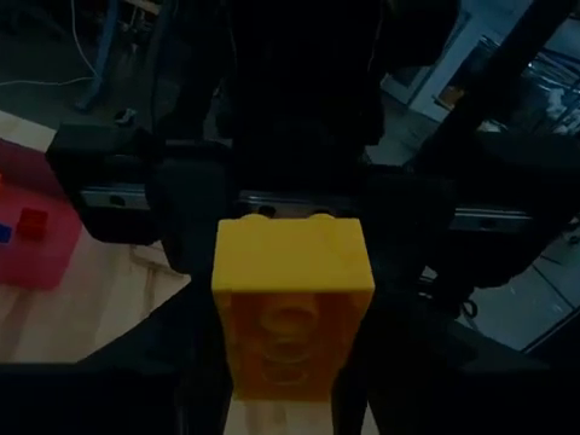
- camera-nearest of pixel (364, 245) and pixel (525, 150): pixel (364, 245)
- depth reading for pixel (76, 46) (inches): 120.9
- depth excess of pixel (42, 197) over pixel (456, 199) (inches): 15.6
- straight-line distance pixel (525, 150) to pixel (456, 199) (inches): 1.0
